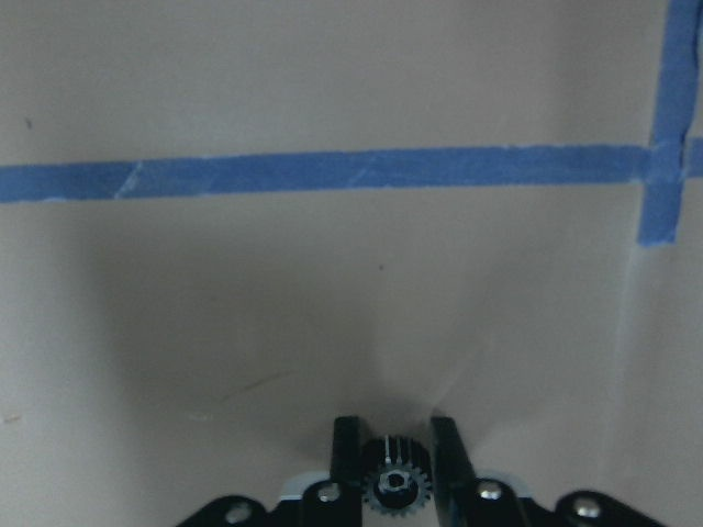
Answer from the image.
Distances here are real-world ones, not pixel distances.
range the spot at pixel (466, 150) to the spot at pixel (343, 202): 3cm
the spot at pixel (610, 253) depth (from camera): 14cm
the spot at pixel (270, 172) depth estimate: 13cm
viewer distance to the spot at pixel (343, 202): 14cm
the spot at pixel (503, 163) camera range: 13cm
